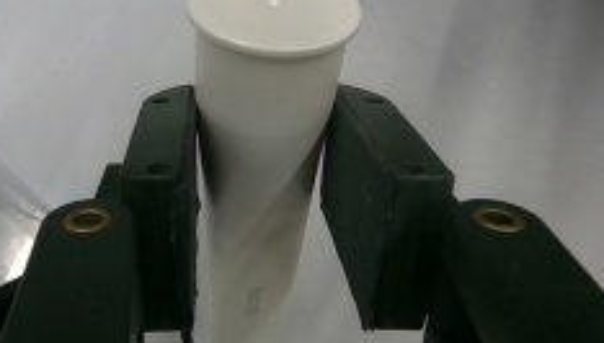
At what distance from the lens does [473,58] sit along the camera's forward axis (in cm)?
19.4

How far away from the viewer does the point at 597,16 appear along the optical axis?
202 mm

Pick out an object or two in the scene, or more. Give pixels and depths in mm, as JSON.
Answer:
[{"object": "white tube", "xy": [264, 145], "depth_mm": 89}]

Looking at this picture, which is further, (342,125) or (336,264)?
(336,264)

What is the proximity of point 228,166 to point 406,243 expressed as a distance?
0.113ft

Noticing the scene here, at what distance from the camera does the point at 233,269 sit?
0.120 m

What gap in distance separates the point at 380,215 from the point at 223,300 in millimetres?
67

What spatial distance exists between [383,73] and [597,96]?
0.223ft

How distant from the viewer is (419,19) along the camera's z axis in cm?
19.8

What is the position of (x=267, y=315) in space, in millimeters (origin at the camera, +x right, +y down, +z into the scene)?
(-9, 35, 138)

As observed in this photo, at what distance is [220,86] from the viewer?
8.4cm

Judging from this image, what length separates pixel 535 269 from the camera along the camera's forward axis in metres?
0.065

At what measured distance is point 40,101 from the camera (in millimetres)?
177

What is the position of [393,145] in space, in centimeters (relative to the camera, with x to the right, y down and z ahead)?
(1.2, -0.4, 8.0)

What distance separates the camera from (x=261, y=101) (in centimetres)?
8.3

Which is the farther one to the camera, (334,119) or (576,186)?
(576,186)

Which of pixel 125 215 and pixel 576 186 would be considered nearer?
pixel 125 215

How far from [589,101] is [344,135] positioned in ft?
0.435
